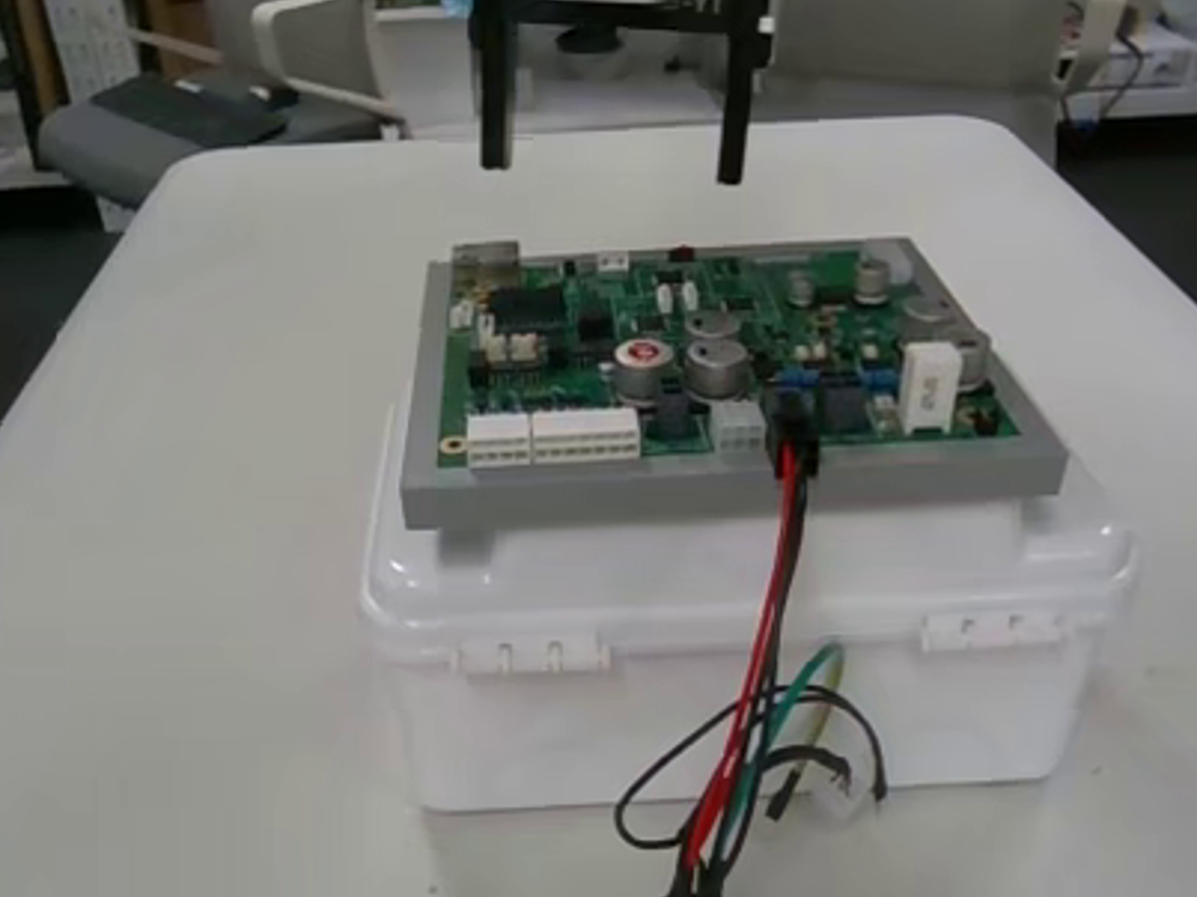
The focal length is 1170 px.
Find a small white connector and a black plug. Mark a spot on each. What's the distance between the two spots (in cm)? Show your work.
Small white connector: pixel (582, 436), depth ≈ 34.6 cm
Black plug: pixel (787, 415), depth ≈ 33.7 cm
Difference across the image ≈ 5.9 cm
Depth difference = 34.6 − 33.7 = 0.9 cm
Straight-line distance = √(difference across the image² + depth difference²) = √(5.9² + 0.9²) = 6.0 cm
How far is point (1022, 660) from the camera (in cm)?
38.8
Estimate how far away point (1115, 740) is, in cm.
45.2
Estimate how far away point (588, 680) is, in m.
0.39
